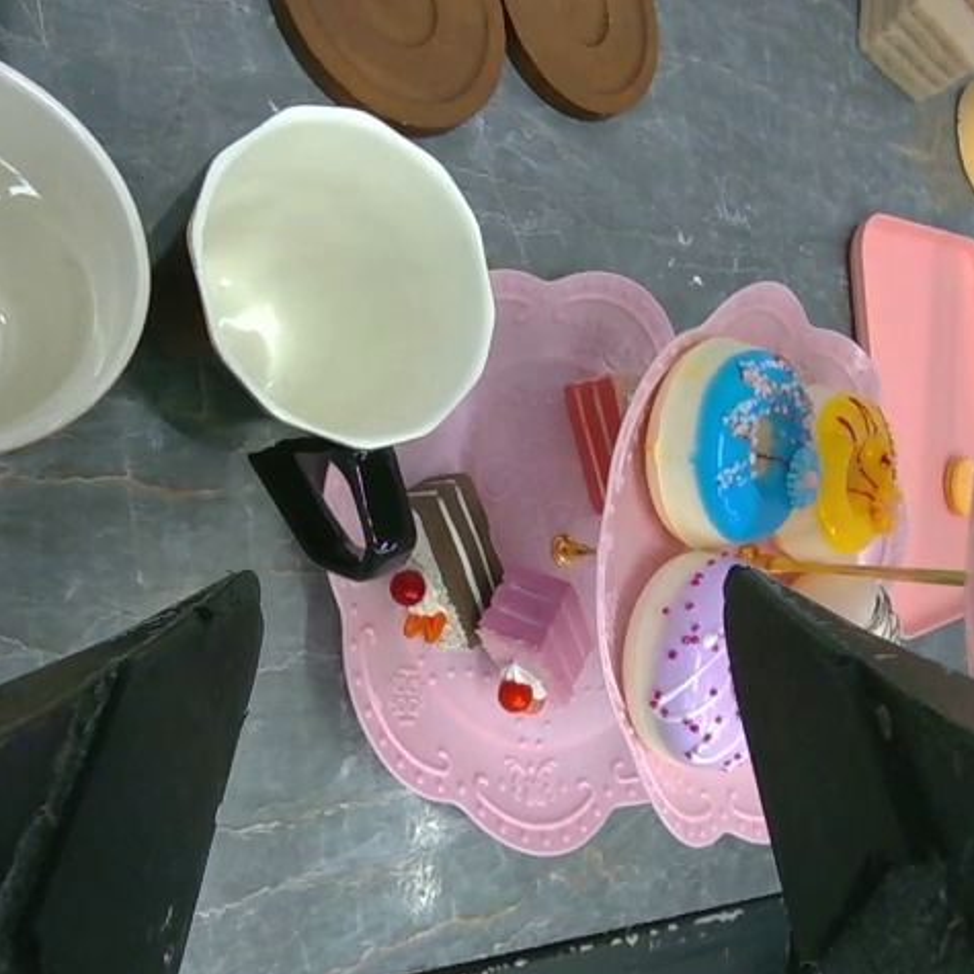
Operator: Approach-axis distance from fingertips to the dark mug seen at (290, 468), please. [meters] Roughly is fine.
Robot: 0.09 meters.
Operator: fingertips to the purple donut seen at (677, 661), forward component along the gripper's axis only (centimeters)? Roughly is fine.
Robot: 3 centimeters.
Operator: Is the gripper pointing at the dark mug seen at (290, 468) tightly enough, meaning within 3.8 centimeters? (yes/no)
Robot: No.
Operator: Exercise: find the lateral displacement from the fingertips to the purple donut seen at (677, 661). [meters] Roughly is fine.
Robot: 0.05 meters right.
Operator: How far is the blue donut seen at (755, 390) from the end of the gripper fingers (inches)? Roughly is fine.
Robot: 5 inches.
